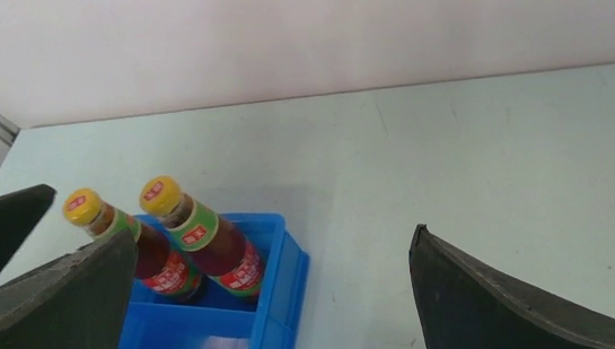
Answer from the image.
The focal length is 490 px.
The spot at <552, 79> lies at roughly 53.7 cm from the camera.
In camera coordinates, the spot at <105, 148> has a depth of 74.6 cm.
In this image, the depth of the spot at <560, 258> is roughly 43.8 cm.
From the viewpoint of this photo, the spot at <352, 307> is 47.5 cm away.
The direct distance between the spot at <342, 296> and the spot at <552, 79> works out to 32.1 cm.
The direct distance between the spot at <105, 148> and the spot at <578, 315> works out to 75.5 cm.
